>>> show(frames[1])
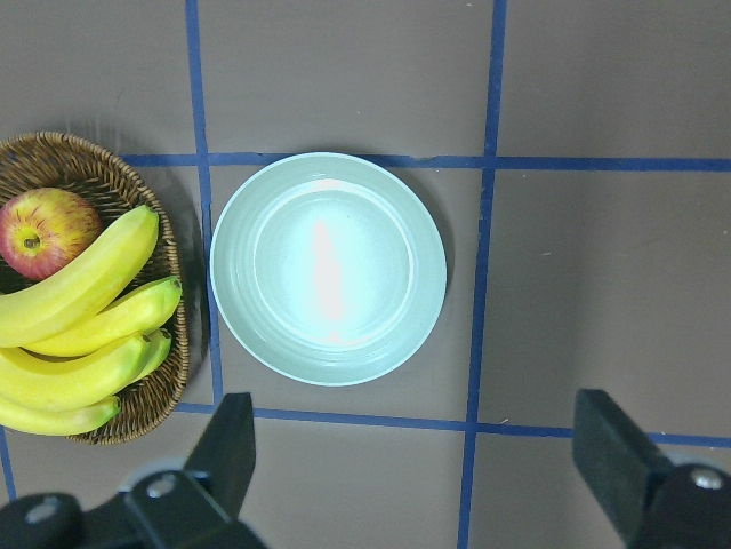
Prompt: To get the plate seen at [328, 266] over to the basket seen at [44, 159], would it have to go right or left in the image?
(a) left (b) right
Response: a

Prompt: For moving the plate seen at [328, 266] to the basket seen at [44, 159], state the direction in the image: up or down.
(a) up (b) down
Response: a

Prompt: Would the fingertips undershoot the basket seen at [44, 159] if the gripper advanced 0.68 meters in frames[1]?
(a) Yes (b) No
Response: b

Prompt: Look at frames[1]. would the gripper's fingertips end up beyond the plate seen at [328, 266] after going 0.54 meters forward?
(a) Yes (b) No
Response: a

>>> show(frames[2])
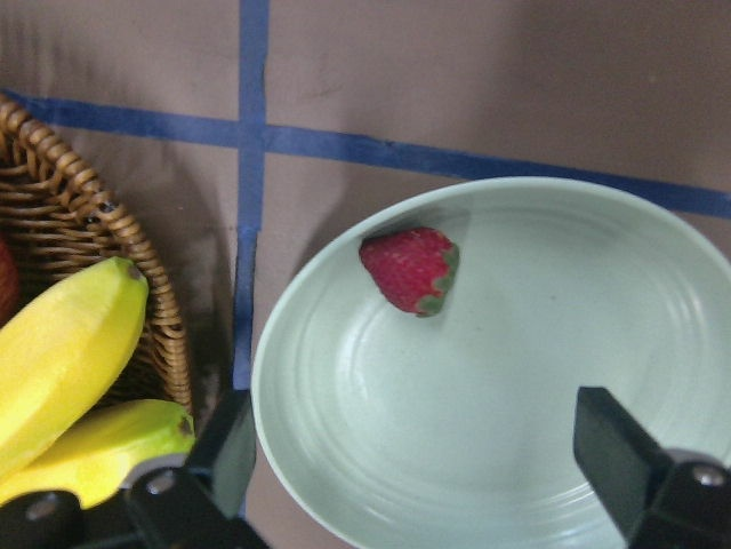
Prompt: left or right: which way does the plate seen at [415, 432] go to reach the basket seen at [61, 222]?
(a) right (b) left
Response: b

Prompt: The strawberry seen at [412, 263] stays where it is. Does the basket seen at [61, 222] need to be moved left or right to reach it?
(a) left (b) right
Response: b

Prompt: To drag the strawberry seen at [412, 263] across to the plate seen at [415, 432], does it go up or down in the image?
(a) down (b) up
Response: a

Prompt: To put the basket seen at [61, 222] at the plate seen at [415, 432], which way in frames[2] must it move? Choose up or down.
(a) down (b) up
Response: a

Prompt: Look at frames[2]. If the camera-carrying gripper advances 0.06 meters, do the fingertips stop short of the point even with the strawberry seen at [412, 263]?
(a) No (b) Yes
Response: a

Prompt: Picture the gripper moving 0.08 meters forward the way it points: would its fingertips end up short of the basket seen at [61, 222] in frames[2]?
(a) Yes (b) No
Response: b

